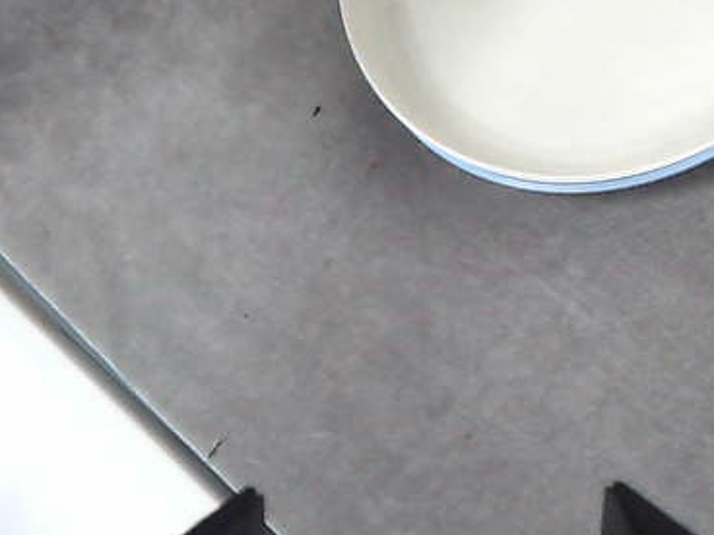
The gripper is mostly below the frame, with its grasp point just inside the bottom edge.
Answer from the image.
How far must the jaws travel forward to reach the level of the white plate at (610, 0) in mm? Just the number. 271
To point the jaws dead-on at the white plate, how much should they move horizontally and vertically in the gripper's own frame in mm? right 72, up 59
